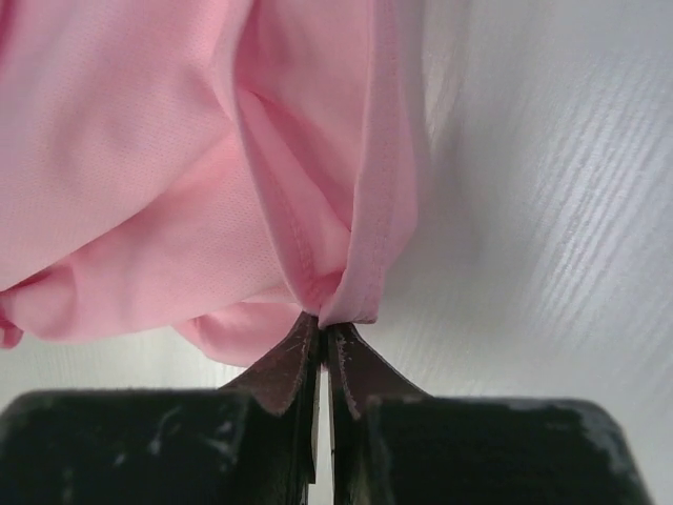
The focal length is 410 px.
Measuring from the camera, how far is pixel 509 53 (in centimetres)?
10.7

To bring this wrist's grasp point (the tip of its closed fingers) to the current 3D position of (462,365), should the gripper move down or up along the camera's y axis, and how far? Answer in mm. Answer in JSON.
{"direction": "down", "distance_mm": 21}

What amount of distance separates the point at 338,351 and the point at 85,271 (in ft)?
0.475

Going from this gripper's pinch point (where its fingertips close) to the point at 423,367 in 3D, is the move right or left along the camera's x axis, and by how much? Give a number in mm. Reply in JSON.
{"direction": "right", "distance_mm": 38}

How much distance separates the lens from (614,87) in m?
0.102

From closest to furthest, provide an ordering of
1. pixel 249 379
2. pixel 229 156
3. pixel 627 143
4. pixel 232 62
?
pixel 249 379
pixel 627 143
pixel 232 62
pixel 229 156

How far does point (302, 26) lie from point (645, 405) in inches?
6.38

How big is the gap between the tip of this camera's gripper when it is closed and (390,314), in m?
0.025

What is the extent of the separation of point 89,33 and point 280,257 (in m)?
0.094

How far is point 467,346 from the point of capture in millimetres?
149

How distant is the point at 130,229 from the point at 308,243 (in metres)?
0.084

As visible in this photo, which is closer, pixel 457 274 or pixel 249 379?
pixel 249 379

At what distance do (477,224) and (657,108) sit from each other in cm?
5.2

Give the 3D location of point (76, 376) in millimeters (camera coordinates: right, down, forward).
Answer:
(-170, 79, 267)

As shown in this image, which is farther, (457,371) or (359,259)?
(457,371)

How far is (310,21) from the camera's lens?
0.119 m

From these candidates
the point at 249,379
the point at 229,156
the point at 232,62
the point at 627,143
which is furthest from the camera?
the point at 229,156

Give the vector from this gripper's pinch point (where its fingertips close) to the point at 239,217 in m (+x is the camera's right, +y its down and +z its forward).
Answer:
(-0.031, -0.034, 0.000)

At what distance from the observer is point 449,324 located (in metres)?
0.148

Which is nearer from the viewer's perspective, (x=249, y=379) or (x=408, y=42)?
(x=249, y=379)

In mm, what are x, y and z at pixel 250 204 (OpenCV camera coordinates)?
(-30, -18, 146)

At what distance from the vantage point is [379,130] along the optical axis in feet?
0.406

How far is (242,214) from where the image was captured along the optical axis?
148mm

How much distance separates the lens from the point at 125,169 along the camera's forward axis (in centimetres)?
14.8

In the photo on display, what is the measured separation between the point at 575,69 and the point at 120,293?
0.609ft

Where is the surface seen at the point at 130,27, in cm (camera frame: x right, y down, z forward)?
(-6.6, -7.3, 13.0)

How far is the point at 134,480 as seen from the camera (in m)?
0.030
